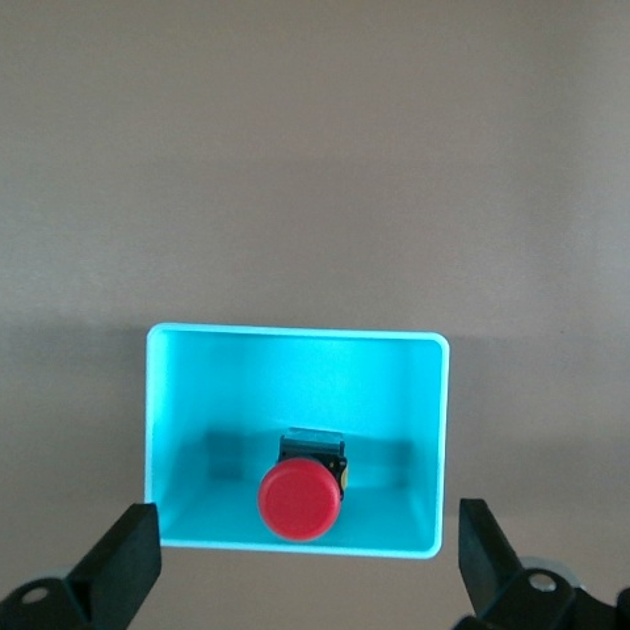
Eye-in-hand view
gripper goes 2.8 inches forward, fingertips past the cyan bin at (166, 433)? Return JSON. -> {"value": false}
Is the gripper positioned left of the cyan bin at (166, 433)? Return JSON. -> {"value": false}
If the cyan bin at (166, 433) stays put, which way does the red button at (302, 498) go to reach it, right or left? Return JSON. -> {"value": "left"}
